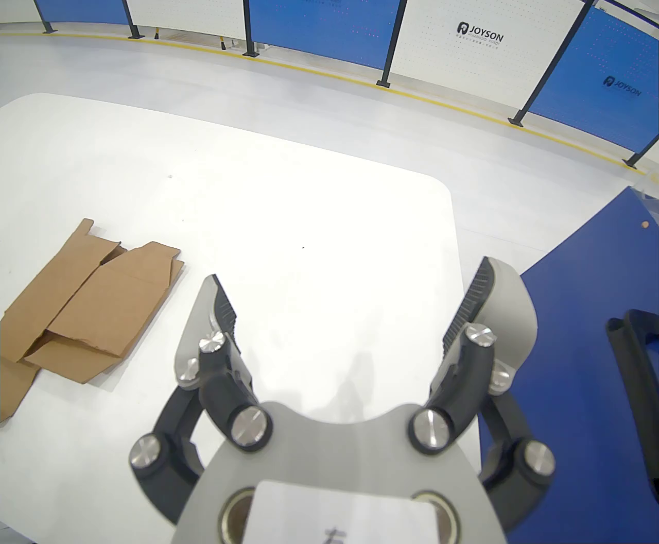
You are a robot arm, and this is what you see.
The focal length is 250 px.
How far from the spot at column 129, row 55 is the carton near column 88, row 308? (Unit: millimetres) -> I get 3507 millimetres.
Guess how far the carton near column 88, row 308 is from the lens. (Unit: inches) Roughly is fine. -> Roughly 10 inches from the viewpoint.
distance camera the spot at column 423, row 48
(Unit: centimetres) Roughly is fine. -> Roughly 217 centimetres.
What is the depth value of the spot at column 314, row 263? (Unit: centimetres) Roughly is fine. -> It's about 33 centimetres away.
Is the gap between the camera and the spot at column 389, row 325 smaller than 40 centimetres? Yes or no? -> Yes
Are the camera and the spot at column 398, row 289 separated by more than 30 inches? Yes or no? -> No
